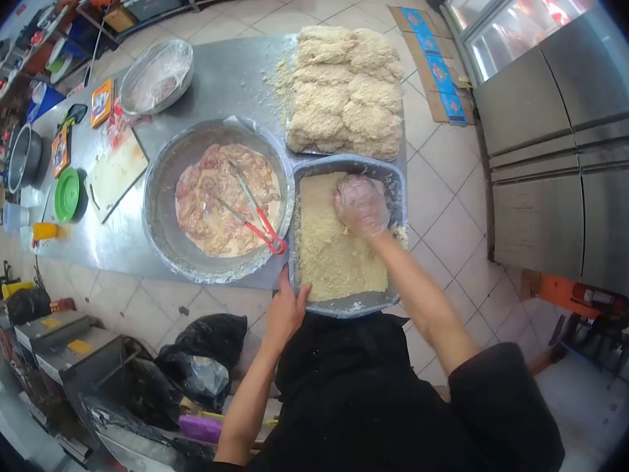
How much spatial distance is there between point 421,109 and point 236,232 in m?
1.442

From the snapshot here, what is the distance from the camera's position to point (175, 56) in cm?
45.9

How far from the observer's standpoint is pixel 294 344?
1.807 feet

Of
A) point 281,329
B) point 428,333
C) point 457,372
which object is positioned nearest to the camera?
point 457,372

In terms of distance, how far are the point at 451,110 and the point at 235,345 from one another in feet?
6.699

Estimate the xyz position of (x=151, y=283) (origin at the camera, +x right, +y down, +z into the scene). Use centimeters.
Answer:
(-109.2, 32.2, 134.1)

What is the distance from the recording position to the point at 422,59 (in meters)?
1.315

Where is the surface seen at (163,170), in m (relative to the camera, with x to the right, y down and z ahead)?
(-0.377, -0.164, 0.503)

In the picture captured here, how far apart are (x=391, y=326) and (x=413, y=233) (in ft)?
3.431

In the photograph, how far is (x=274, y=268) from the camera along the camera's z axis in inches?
24.79

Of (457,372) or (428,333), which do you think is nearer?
(457,372)

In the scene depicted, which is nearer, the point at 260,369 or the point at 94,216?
the point at 260,369

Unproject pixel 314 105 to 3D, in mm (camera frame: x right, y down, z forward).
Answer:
(1, -278, 462)

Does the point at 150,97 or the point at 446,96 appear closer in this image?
the point at 150,97

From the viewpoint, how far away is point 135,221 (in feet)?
1.962

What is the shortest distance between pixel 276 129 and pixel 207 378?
3.823ft

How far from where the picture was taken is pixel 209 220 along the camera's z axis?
592 millimetres

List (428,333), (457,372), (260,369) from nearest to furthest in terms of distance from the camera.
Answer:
(457,372), (428,333), (260,369)

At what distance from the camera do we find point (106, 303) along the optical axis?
1.342 meters

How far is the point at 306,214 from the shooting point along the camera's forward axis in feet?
1.787

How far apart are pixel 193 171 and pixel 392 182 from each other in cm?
50.4

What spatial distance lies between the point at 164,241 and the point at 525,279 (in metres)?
2.282

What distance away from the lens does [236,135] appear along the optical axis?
53.3 centimetres
